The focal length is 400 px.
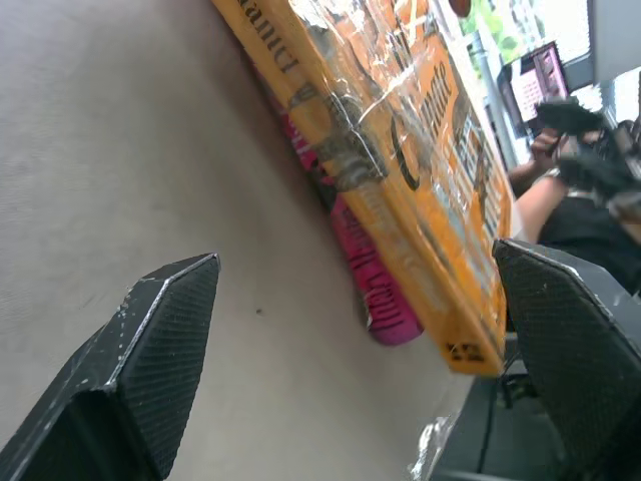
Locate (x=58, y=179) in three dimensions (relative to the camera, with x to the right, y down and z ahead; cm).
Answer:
(-7.0, -1.7, 10.4)

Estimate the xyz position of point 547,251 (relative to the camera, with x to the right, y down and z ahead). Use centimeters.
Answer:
(4.9, 0.2, 8.5)

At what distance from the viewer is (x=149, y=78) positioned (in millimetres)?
134

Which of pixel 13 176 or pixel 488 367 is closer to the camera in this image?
pixel 13 176

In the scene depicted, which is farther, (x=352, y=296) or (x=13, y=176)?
(x=352, y=296)

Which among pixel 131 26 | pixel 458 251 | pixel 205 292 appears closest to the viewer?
pixel 205 292

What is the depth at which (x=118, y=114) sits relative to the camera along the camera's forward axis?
12.2 centimetres

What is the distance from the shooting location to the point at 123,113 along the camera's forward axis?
0.405 feet

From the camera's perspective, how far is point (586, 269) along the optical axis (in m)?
0.072

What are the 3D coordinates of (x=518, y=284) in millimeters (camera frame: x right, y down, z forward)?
(45, 10, 89)

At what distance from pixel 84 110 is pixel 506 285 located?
0.126m

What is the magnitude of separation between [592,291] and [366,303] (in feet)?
0.437

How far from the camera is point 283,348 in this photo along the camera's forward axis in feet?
0.488

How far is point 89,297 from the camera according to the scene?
10.4 centimetres

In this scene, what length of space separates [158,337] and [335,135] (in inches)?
3.47

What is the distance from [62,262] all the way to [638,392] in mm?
122

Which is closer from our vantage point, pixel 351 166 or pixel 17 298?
pixel 17 298

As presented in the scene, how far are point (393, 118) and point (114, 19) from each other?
0.332 ft

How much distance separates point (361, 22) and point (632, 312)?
0.136 meters

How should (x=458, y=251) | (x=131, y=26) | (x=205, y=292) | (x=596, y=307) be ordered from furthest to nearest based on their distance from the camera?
(x=458, y=251) > (x=131, y=26) > (x=205, y=292) > (x=596, y=307)

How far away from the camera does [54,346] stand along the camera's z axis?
0.095 m

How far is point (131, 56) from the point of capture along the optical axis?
131 millimetres

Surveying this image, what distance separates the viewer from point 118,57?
12.7cm
